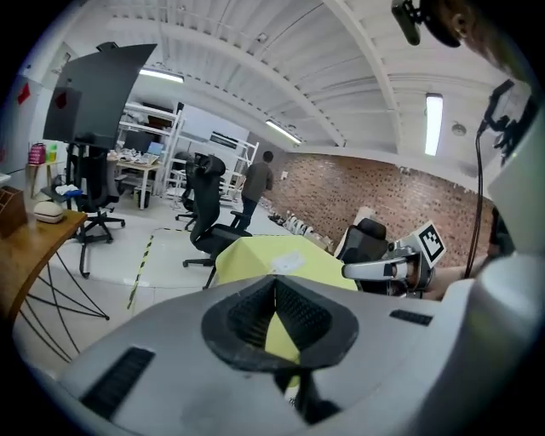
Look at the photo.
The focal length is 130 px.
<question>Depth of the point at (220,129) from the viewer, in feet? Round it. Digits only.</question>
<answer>15</answer>
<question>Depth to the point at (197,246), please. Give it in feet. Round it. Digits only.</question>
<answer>3</answer>
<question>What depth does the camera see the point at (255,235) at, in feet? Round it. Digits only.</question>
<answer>8</answer>
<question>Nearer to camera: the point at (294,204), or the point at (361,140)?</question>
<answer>point at (361,140)</answer>
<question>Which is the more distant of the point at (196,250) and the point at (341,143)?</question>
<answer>point at (341,143)</answer>
